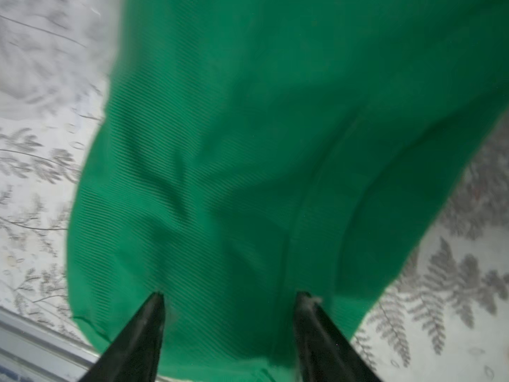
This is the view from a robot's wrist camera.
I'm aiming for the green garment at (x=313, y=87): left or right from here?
right
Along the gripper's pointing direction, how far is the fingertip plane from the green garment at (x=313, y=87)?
5.1cm
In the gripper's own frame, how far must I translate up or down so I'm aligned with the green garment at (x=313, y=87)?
7.1cm up
